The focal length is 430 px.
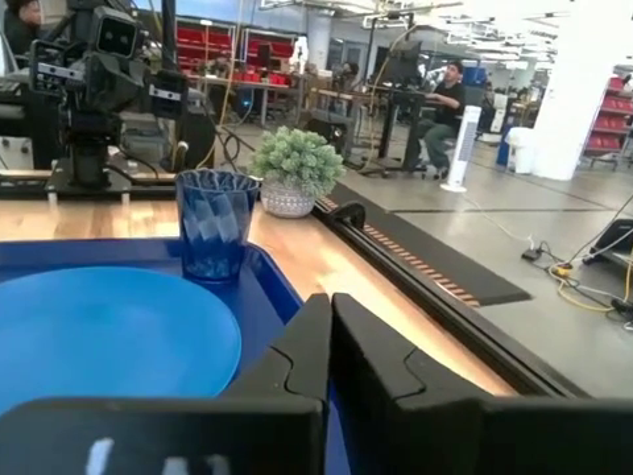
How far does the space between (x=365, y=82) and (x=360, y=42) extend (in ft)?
1.66

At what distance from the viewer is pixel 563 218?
13.022 feet

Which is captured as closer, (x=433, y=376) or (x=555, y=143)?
(x=433, y=376)

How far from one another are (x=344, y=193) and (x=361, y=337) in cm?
368.0

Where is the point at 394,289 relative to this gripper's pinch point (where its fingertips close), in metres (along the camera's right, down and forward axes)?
(0.090, 0.043, 0.414)

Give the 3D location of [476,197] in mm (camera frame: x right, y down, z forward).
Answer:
(1511, -381, 4203)

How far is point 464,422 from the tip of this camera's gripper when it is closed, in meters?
0.07

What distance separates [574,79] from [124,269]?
5.59 m

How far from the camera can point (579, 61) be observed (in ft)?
15.65

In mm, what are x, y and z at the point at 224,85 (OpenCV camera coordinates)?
(-961, -1591, 4458)

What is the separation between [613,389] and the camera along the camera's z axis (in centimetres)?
179.3

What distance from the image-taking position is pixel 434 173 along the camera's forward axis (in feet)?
14.95

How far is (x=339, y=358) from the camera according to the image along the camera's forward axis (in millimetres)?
92

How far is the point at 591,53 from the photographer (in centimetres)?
472.9

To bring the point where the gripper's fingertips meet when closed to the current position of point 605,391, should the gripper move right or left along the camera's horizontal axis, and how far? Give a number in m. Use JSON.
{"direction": "right", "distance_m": 1.143}

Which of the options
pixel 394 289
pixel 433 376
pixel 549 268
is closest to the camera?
pixel 433 376

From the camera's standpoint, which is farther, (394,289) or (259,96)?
(259,96)

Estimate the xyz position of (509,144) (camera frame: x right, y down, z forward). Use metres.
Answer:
(2.257, -1.091, 5.223)

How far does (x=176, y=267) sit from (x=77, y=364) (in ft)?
0.60

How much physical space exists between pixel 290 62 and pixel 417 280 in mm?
4603

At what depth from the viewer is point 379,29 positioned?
4.73 metres

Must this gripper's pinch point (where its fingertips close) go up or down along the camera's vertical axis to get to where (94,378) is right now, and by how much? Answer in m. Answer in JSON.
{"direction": "down", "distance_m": 0.084}

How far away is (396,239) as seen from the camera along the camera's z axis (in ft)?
9.60

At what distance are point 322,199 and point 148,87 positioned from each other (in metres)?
0.32

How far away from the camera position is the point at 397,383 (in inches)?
2.53

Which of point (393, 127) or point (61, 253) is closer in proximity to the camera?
point (61, 253)

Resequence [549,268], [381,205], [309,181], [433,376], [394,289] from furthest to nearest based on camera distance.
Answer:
[381,205]
[549,268]
[309,181]
[394,289]
[433,376]
